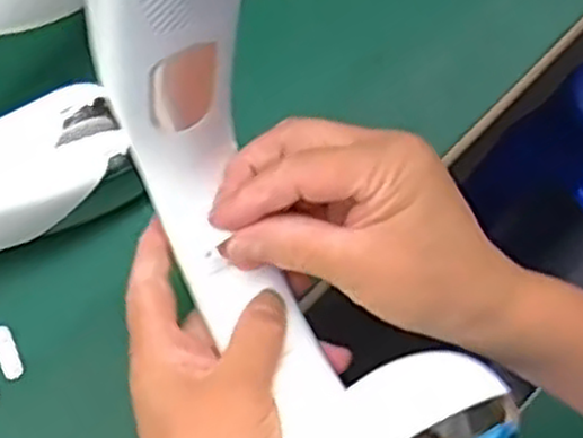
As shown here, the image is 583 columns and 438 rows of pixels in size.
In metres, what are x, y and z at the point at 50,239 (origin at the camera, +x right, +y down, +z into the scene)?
(-0.131, 0.011, 0.469)

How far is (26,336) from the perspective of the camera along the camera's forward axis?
1.492ft

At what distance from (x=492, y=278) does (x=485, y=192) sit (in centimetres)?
80.9

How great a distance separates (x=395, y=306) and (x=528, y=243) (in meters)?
0.826

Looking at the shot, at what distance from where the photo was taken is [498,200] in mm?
1131

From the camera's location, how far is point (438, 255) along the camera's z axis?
34.1 centimetres

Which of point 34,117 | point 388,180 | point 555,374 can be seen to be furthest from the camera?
point 34,117

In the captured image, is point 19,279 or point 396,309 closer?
point 396,309

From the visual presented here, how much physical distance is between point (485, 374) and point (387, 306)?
146 mm

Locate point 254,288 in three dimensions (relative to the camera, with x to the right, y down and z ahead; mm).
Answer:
(-17, 31, 388)

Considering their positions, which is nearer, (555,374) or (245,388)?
(245,388)

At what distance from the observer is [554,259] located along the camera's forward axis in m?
1.121

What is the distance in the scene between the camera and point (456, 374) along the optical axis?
207mm

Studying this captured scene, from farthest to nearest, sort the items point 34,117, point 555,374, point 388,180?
point 34,117
point 555,374
point 388,180

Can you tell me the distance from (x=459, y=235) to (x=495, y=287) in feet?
0.088

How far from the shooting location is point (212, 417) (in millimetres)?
331

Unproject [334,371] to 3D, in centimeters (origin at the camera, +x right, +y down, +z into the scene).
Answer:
(1.8, 6.6, 37.6)

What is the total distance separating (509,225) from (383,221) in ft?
2.743

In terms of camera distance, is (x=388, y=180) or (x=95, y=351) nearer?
(x=388, y=180)

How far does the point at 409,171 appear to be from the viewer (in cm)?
33.7

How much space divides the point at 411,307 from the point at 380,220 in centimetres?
3.8

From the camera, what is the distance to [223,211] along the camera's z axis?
0.353 meters

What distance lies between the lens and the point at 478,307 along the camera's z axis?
35.0cm
